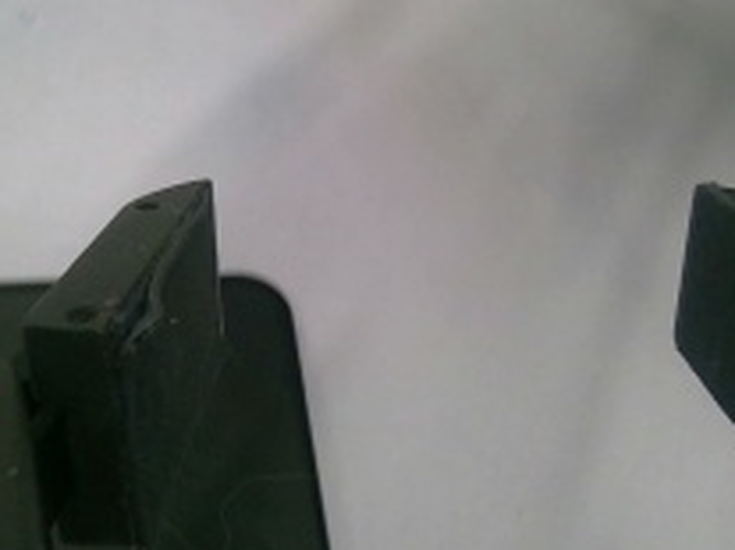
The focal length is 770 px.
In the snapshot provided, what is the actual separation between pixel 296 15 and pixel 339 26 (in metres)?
0.01

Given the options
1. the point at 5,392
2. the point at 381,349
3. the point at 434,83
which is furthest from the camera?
the point at 434,83

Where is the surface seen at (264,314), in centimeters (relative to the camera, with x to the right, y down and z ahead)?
(-2.4, 0.9, 18.0)

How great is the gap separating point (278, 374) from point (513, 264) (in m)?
0.08

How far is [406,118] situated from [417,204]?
0.102 ft

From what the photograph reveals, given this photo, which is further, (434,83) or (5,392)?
(434,83)

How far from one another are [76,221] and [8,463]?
5.48 inches

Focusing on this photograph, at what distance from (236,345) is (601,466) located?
9.9cm

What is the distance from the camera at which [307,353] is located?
0.625 feet

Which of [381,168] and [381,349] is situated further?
[381,168]

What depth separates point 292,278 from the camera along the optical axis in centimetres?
19.9

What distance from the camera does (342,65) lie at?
237mm

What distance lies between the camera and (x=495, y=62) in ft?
0.85

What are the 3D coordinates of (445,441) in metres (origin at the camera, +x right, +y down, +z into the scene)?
(0.019, 0.040, 0.191)

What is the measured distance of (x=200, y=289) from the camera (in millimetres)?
95

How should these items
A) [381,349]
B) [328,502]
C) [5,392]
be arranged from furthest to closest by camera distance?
[381,349] → [328,502] → [5,392]

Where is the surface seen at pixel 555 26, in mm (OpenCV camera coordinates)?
(69, -91, 276)

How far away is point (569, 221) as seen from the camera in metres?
0.23

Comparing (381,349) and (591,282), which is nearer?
(381,349)

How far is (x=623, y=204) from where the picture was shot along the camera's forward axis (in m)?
0.24

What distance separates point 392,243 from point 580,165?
3.00 inches

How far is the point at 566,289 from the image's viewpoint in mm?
223

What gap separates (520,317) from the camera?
0.701 ft
